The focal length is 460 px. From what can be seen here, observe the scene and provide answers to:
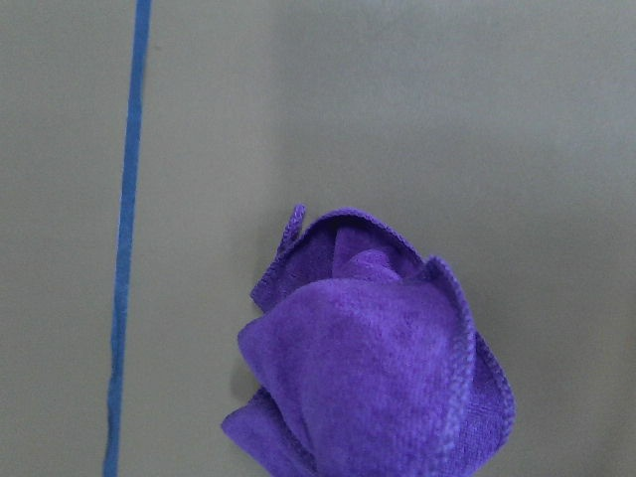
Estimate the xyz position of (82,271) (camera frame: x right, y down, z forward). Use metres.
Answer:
(-0.150, 0.022, 0.291)

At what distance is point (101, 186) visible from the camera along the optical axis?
0.289m

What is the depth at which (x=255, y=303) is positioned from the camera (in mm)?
277

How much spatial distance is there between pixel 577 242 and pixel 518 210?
36 millimetres

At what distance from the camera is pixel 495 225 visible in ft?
0.849

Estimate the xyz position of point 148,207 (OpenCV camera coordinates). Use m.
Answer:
(-0.106, -0.019, 0.286)

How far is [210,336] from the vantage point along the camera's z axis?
28.0 centimetres

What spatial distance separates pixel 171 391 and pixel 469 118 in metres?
0.241

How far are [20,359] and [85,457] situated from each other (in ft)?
0.250

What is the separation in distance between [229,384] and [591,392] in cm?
20.6

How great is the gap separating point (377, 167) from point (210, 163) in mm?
101

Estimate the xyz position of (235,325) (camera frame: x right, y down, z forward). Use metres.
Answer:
(-0.051, 0.054, 0.278)

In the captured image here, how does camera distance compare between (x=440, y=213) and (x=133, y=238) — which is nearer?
(x=440, y=213)

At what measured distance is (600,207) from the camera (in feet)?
0.826

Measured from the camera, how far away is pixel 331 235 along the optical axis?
10.58 inches

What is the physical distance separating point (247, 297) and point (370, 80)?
147 mm

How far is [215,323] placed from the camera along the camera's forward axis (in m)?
0.280

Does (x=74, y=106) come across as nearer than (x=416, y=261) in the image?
No

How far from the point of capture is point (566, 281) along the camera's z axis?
25.4cm

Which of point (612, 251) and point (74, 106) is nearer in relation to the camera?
point (612, 251)

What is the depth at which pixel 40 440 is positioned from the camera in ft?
0.968
